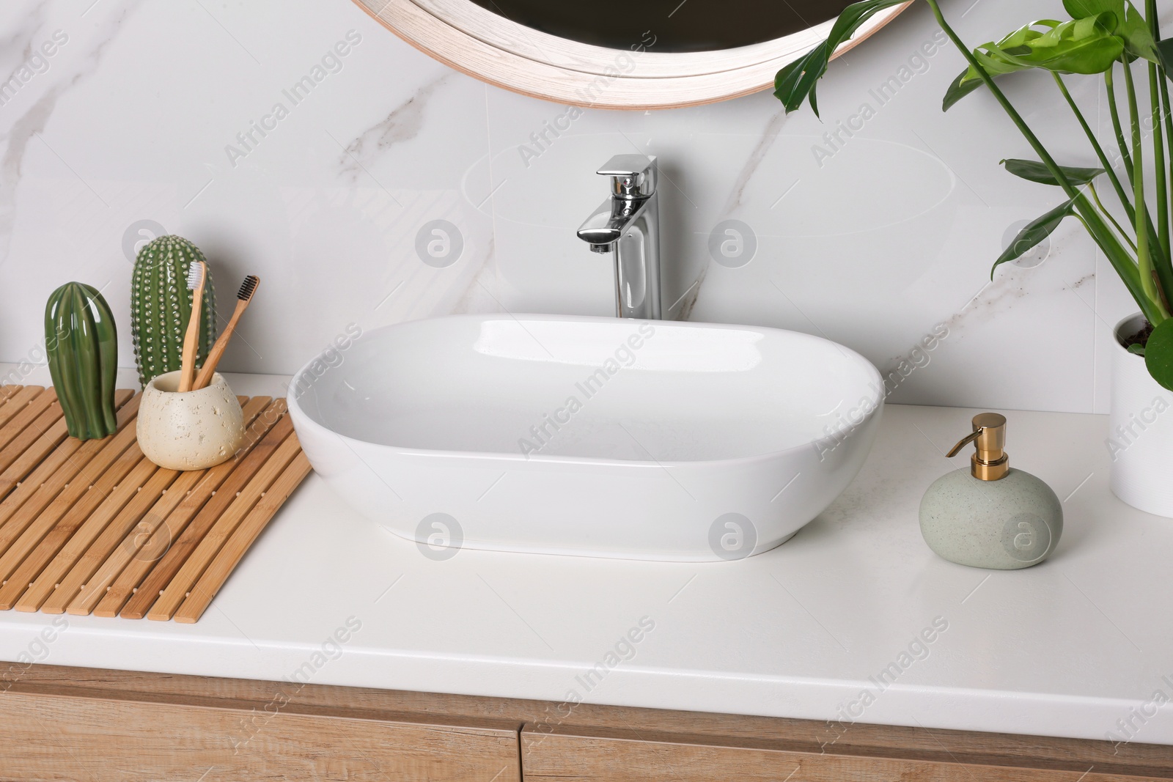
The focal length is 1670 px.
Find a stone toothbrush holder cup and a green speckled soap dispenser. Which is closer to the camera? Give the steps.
Stone toothbrush holder cup: pixel (189, 423), depth ~ 153.6 cm
Green speckled soap dispenser: pixel (990, 506), depth ~ 133.4 cm
Comparison: 133.4 < 153.6
Closer to the camera: green speckled soap dispenser
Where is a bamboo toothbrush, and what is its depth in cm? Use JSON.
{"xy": [193, 322], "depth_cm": 153.8}
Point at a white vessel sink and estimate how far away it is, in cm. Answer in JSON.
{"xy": [590, 433], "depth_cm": 156.2}
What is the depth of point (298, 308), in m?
1.741
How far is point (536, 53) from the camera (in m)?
1.582
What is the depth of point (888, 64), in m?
1.528
